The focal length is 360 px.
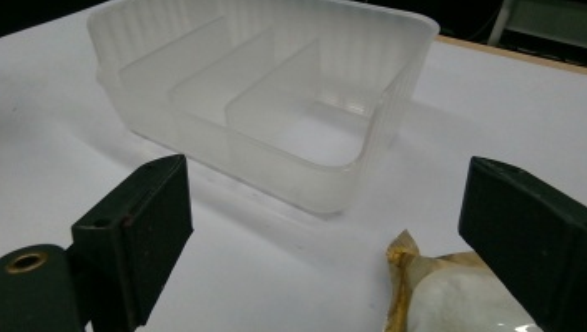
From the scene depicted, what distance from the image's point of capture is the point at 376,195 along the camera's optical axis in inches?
10.04

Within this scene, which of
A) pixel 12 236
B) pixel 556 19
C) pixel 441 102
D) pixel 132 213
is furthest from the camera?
pixel 556 19

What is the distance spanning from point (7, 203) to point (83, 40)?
27.4cm

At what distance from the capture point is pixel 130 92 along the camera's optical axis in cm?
26.0

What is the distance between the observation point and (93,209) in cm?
6.9

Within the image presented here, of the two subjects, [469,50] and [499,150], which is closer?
[499,150]

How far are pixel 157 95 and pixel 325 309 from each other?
21.9cm

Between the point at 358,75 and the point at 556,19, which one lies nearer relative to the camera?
the point at 358,75

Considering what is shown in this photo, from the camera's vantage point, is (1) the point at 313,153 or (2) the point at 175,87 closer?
(2) the point at 175,87

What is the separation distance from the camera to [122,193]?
0.249 feet

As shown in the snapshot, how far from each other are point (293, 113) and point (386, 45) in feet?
0.301

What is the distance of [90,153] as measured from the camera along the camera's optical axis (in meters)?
0.290

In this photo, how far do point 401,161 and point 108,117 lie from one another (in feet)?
0.848

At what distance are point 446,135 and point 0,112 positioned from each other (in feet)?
1.329

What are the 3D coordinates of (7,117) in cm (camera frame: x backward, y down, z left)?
(-33.0, -4.5, 26.3)

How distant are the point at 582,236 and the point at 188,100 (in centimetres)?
24.3

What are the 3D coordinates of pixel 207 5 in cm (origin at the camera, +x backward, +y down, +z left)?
(-34.1, -15.3, 8.2)

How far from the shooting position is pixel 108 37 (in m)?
0.280

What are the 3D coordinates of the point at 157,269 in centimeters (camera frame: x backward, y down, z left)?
(-7.8, 2.2, 2.9)

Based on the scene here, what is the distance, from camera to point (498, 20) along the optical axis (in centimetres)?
143.0

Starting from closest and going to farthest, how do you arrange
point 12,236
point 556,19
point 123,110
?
point 12,236
point 123,110
point 556,19

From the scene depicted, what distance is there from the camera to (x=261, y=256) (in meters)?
0.220

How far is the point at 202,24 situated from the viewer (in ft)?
1.149
